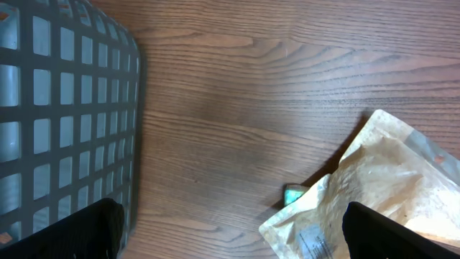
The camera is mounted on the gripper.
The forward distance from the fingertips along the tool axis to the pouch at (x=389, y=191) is 10.2 centimeters.
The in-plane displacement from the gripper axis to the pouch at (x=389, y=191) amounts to 15.2 centimeters right and 7.7 centimeters down.
